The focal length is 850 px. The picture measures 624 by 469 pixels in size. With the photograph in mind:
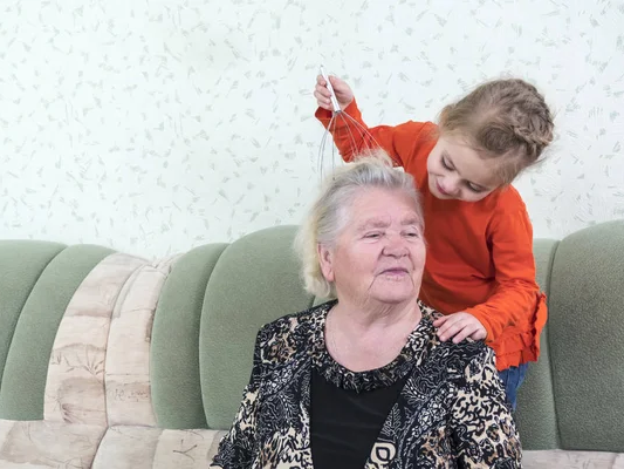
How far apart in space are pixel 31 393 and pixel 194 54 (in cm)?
105

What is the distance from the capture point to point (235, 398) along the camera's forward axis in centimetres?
203

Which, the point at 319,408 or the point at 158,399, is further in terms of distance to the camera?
the point at 158,399

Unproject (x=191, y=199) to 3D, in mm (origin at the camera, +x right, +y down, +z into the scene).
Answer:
(-358, -103, 2530)

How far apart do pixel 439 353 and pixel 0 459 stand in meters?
1.25

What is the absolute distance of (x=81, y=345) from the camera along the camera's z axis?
2.20 m

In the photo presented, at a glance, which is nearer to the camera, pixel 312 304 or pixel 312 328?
pixel 312 328

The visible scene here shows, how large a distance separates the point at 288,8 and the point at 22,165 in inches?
39.4

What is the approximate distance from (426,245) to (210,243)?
33.9 inches

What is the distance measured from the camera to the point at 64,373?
218 cm

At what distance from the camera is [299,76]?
238 cm

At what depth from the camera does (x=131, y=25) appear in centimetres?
255

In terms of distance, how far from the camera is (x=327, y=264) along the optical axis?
1.71 metres

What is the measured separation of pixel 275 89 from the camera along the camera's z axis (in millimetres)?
2401

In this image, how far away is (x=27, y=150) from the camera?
106 inches

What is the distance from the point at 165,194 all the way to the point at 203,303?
55cm

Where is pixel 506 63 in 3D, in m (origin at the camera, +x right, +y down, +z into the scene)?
(0.49, -0.43, 2.16)

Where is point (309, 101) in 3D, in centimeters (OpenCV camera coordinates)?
(-1, -37, 238)

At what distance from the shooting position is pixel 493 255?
1.72m

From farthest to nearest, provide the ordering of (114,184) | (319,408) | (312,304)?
(114,184)
(312,304)
(319,408)

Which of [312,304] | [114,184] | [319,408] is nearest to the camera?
[319,408]

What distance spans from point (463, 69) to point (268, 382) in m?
1.00

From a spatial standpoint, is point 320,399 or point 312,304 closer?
point 320,399
